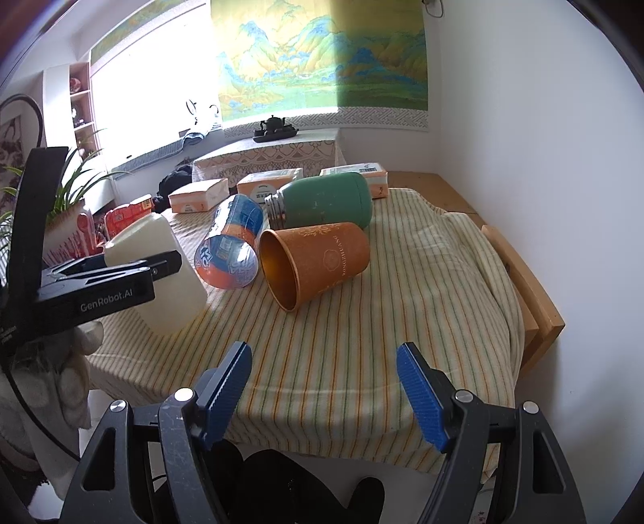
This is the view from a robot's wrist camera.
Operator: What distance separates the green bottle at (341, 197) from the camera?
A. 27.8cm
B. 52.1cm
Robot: A.
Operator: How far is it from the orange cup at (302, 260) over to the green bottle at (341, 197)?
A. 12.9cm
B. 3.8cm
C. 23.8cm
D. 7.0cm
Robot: A.
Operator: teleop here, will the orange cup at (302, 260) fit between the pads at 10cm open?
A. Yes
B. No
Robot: A.
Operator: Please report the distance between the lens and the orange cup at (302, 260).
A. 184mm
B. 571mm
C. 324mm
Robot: A.
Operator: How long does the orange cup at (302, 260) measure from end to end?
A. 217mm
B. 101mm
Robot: B.
